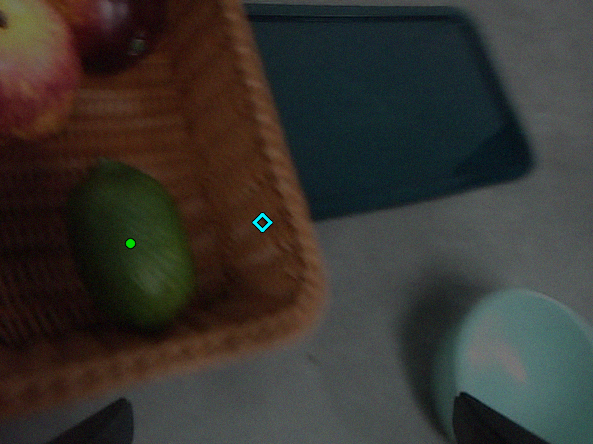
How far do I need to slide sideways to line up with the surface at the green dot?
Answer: Roughly 7.6 cm left.
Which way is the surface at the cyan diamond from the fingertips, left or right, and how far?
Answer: Best guess: 1.9 cm left.
